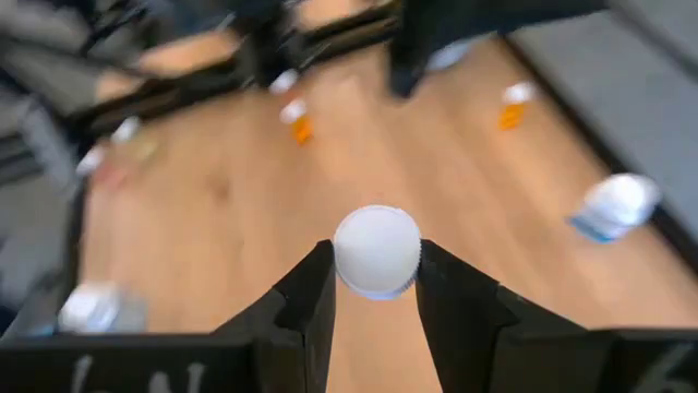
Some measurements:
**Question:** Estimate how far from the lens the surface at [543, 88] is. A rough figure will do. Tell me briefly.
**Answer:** I'd say 51 centimeters.

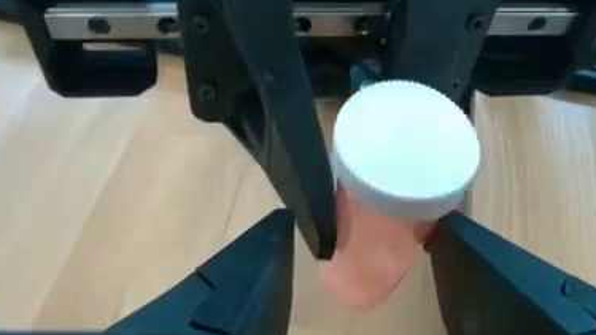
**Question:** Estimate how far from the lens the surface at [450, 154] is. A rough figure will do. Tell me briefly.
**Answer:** I'd say 9 centimeters.

